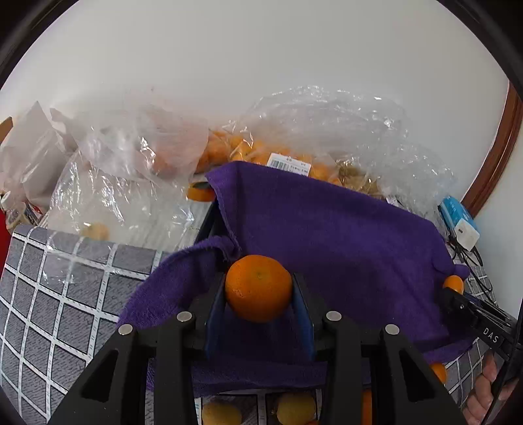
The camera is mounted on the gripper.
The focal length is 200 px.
To slide the purple towel at (378, 263) toward the centre of the photo, which side of it should I push, right or left?

Right

Which side edge, right or left, could the purple towel at (378, 263) reach only after the longer sideways trip?

Left

